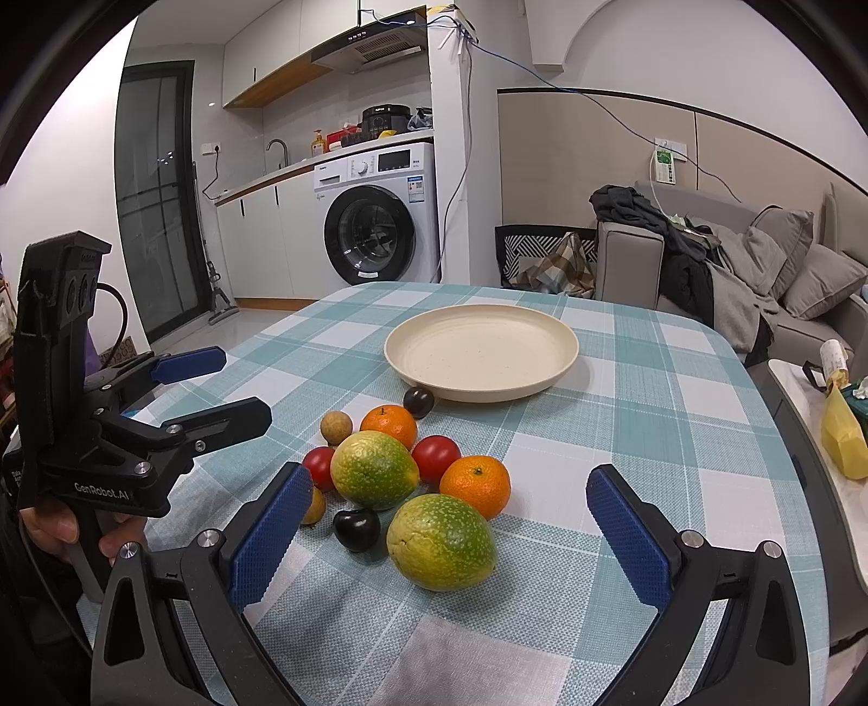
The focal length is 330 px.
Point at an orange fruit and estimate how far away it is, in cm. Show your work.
Location: (474, 479)
Edges: (450, 465), (508, 499)
Apparent size = sqrt((508 - 450)^2 + (499 - 465)^2) = 67 px
True size: about 3.9 cm
Depth = focal length * true size / apparent size = 330 * 3.9 / 67 = 19.2 cm
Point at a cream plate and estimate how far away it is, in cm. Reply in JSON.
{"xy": [465, 351], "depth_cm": 37.7}
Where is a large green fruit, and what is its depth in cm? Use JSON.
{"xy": [438, 540], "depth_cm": 12.8}
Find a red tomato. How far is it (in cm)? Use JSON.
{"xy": [435, 452], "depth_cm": 20.9}
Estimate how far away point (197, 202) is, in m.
1.740
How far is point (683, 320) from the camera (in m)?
0.456
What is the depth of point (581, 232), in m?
1.479
